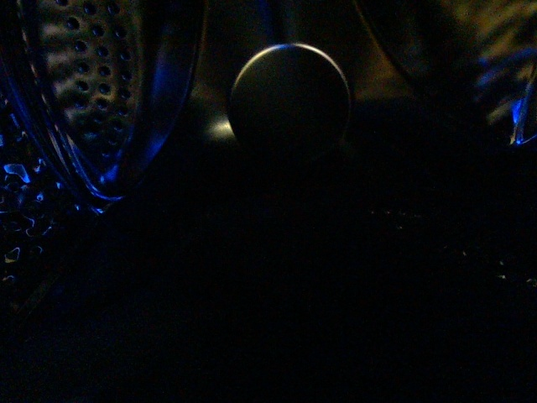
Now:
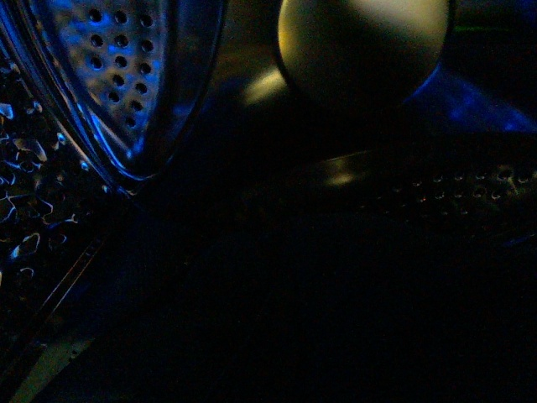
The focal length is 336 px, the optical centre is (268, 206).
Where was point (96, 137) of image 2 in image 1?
[73, 163]
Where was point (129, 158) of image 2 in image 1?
[101, 181]
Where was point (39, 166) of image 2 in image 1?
[22, 187]
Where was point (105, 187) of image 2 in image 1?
[77, 206]
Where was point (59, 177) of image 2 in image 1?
[40, 196]
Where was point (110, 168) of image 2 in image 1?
[83, 189]
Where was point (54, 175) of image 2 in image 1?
[35, 194]
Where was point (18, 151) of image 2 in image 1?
[7, 174]
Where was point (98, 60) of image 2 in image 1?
[81, 100]
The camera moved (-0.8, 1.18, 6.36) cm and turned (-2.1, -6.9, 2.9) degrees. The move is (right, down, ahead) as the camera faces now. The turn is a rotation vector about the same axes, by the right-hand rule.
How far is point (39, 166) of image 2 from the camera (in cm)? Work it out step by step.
In image 1: (22, 187)
Lens distortion: small
Without the rotation = (22, 187) rotated by (2.1, 6.9, -2.9) degrees = (78, 187)
Shift in x = 78 - 39 = 39 px
Pixels from centre = 78 - 268 = -190 px
Depth = (focal length × move right - pixels from centre × move ahead) / shift = (336 × (-0.8) - (-190) × 6.36) / 39 = (-268.8 - (-1208.4)) / 39 = 939.6 / 39 = 24.1 cm
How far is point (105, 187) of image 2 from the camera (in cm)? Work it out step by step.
In image 1: (77, 206)
Lens distortion: small
Without the rotation = (77, 206) rotated by (2.1, 6.9, -2.9) degrees = (127, 202)
Shift in x = 127 - 105 = 22 px
Pixels from centre = 127 - 268 = -141 px
Depth = (focal length × move right - pixels from centre × move ahead) / shift = (336 × (-0.8) - (-141) × 6.36) / 22 = (-268.8 - (-896.76)) / 22 = 627.96 / 22 = 28.5 cm
